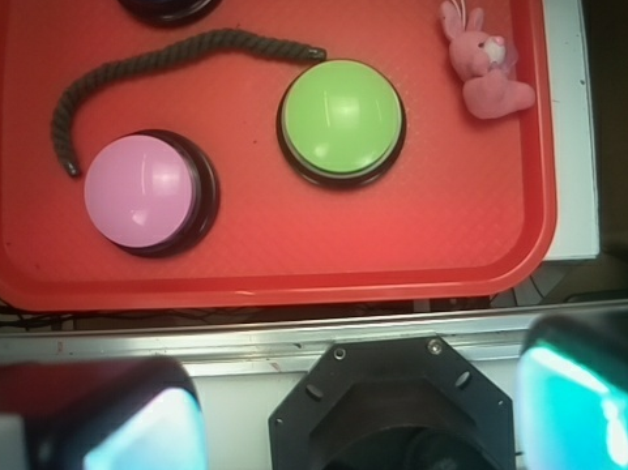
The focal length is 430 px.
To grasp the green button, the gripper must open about 3.3 in.
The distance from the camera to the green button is 11.1 in.
